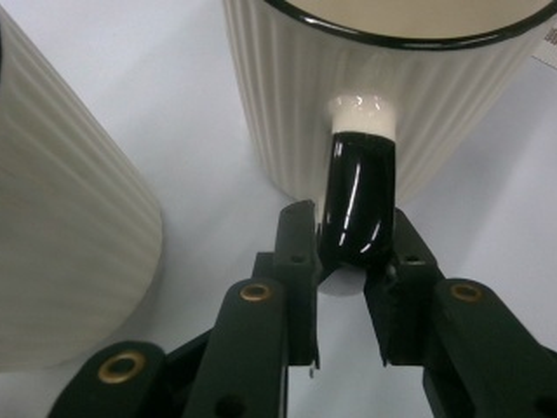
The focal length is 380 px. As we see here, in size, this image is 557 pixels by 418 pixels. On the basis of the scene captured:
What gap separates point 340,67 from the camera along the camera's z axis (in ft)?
0.245

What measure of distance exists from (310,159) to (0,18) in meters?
0.069

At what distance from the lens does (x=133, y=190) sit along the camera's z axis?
0.123m

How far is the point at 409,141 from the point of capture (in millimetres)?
96

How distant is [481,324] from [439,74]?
0.047 meters

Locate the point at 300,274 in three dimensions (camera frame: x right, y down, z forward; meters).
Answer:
(0.004, 0.013, 0.073)

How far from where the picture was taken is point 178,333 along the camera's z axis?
0.142 meters

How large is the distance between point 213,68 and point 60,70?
7.4 cm

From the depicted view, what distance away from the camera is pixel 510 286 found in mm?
144

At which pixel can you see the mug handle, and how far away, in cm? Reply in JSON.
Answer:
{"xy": [359, 204], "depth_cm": 7.2}

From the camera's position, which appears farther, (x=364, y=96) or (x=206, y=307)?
(x=206, y=307)

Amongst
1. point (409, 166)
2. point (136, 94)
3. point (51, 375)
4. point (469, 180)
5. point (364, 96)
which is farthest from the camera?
point (136, 94)

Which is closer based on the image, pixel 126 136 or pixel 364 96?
pixel 364 96

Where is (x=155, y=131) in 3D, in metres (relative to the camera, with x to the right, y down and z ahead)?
(-0.055, -0.035, 0.174)

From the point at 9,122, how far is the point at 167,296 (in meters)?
0.094

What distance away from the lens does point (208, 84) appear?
0.183 m

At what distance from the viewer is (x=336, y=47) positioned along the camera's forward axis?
70 millimetres

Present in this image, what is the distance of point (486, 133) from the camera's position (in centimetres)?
17.0
